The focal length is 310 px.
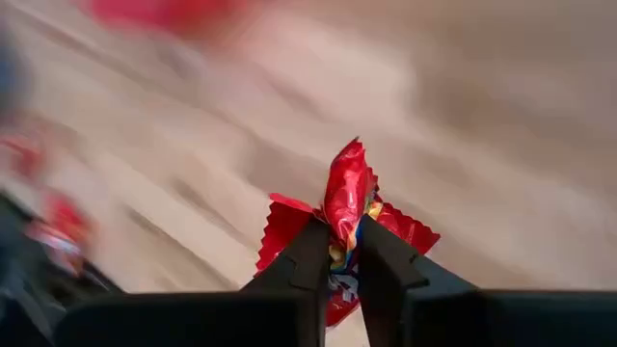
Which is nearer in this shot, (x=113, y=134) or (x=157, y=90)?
(x=157, y=90)

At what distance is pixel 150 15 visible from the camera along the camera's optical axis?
0.253 m

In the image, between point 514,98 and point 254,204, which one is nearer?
point 514,98

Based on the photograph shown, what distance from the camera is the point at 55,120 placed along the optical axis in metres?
0.350

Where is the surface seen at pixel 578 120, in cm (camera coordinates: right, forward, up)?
(14.7, 17.2, 3.0)

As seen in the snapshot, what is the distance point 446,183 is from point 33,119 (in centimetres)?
45.5

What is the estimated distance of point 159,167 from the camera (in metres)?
0.296

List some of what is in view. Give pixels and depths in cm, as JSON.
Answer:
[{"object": "shiny red candy packet", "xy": [349, 197], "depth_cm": 9.0}]

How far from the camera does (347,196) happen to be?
90 mm

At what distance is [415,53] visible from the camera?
0.200m

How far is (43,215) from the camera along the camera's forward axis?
37.9 cm

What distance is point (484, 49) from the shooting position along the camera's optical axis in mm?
185

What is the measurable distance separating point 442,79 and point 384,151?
5.8 centimetres

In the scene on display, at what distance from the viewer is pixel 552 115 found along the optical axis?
176 mm

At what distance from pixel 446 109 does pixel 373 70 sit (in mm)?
54

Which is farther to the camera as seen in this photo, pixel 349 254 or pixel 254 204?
pixel 254 204

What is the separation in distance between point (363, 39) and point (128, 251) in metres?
0.309

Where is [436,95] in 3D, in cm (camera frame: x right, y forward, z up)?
(7.7, 19.8, 4.9)
